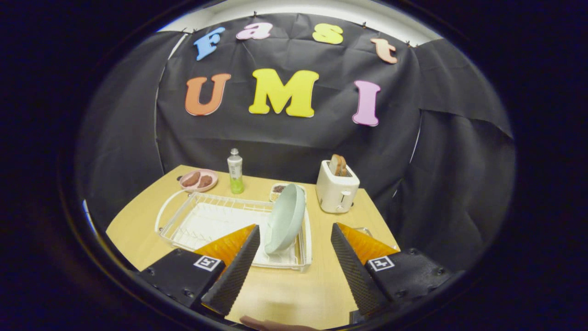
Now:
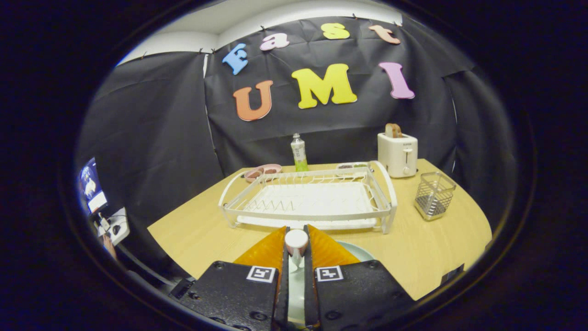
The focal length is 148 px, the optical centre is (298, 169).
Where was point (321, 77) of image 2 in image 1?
[284, 82]
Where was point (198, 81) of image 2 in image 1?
[161, 62]
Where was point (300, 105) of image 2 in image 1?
[251, 109]
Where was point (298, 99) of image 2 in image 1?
[251, 102]
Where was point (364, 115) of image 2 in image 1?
[315, 134]
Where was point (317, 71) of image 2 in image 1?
[281, 75]
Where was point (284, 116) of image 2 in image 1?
[231, 118]
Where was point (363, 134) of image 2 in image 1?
[308, 155]
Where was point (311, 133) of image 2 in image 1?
[254, 142]
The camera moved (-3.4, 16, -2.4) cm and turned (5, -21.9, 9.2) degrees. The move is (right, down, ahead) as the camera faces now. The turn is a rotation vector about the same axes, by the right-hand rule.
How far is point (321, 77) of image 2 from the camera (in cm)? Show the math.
Same point in image 1: (284, 82)
Lens distortion: too large to triangulate
Depth ~ 70.8 cm
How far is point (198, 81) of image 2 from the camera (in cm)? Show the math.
Same point in image 1: (161, 62)
Lens distortion: too large to triangulate
Depth ~ 75.0 cm
